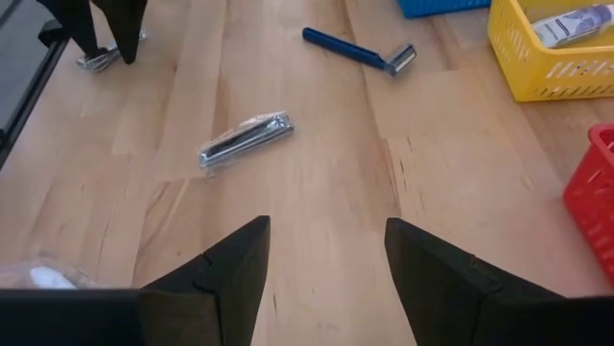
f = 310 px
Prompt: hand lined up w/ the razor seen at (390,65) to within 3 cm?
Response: No

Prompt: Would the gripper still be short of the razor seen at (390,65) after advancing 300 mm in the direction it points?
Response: No

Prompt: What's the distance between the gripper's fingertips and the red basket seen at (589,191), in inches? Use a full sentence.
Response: Measured at the fingertips, my distance to the red basket seen at (589,191) is 6.4 in.

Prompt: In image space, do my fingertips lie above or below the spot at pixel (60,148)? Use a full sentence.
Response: In the image, the fingertips are below the spot at pixel (60,148).

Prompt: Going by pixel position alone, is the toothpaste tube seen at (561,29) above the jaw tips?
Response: Yes.

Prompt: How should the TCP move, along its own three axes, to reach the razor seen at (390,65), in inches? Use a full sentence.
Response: The fingertips will meet the razor seen at (390,65) after a gripper-frame move of 2.4 in to the right, 2.0 in up and 7.1 in forward.

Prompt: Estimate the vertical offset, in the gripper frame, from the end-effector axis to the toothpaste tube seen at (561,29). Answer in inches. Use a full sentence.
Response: The up/down offset of the toothpaste tube seen at (561,29) from the tool axis, in the gripper frame, is 3.1 in up.

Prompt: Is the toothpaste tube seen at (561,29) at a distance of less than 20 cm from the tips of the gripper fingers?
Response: No

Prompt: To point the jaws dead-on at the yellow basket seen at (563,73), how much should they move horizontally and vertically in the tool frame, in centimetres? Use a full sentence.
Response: The in-plane displacement from the gripper axis to the yellow basket seen at (563,73) amounts to 16.6 cm to the right and 4.7 cm up.

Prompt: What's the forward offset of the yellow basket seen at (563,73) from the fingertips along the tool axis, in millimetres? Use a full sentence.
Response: Projected onto the approach axis, the distance from the fingertips to the yellow basket seen at (563,73) comes to 126 mm.

